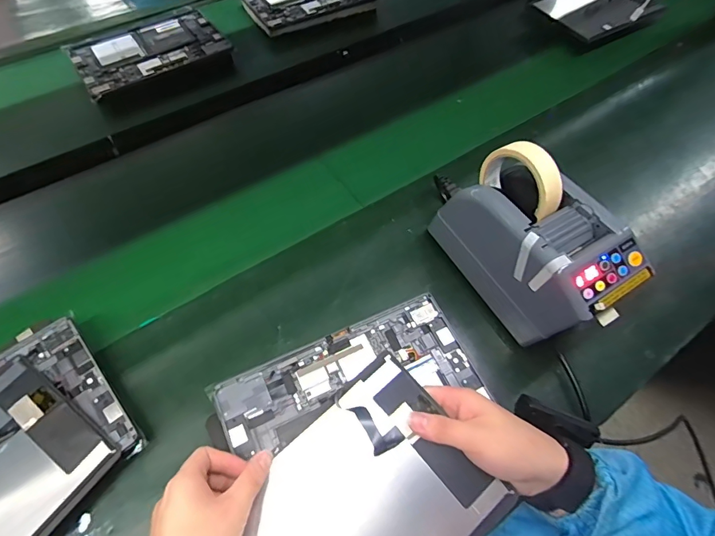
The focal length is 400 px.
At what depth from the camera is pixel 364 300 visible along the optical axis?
518mm

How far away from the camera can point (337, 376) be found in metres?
0.420

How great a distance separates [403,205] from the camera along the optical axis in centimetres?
58.4

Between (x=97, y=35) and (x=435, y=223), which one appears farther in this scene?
(x=97, y=35)

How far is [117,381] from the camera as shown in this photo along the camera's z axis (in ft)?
1.480

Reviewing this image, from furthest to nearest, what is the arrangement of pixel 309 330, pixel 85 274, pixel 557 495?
pixel 85 274
pixel 309 330
pixel 557 495

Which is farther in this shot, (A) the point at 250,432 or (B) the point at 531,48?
(B) the point at 531,48

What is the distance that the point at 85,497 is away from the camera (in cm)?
39.7

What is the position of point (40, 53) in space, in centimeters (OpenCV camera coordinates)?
(-56.1, -38.0, 71.6)

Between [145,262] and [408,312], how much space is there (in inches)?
16.47

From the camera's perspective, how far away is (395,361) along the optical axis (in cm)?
38.3

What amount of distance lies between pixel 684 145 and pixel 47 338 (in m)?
0.968

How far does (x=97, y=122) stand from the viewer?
712 mm

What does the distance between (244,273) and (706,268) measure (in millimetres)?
636

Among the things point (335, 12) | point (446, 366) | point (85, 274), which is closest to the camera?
point (446, 366)

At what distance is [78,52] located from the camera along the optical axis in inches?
28.36

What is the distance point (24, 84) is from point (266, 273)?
0.574m

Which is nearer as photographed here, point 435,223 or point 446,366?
point 446,366

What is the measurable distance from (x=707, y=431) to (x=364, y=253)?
1.273 m

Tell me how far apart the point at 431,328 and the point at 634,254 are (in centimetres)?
21.7

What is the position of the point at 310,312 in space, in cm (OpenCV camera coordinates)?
(-5.9, 5.6, 50.9)

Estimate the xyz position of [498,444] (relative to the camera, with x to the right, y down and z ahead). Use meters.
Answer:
(0.114, 0.143, 0.327)

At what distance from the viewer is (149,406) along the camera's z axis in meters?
0.441
